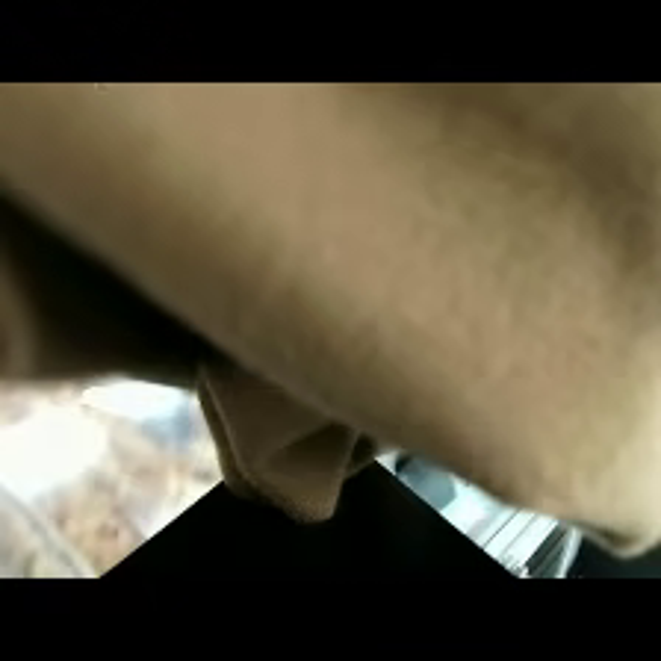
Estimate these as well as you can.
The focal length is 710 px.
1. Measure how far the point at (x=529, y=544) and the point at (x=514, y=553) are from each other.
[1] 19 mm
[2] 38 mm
[1] 19 mm
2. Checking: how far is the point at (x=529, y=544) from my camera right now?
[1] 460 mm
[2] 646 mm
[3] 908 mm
[1] 460 mm
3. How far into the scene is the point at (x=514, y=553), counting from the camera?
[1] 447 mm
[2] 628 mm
[1] 447 mm
